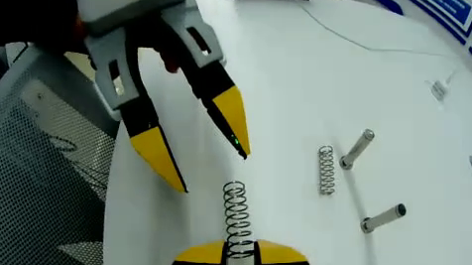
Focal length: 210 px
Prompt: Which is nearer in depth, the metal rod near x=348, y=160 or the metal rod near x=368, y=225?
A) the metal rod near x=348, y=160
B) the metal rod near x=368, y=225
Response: B

